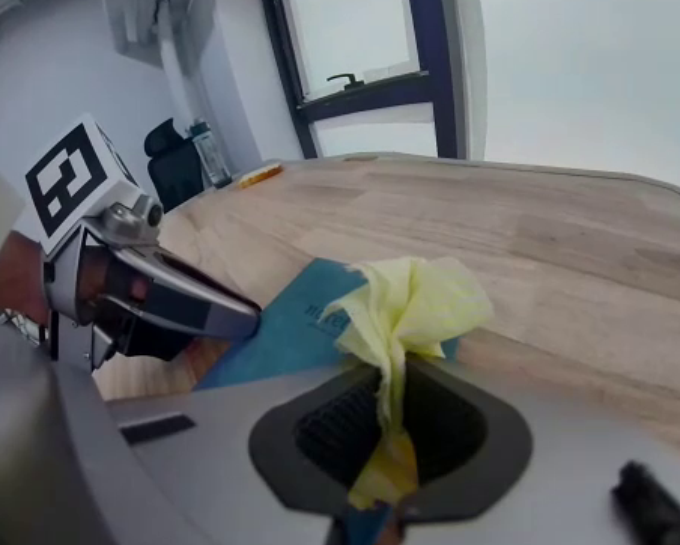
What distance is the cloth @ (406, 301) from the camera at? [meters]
Around 0.107 meters.
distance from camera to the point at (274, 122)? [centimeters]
Around 110.9 centimeters.
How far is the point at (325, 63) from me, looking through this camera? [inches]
Around 33.8 inches.
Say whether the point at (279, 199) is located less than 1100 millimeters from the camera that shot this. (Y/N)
Y.
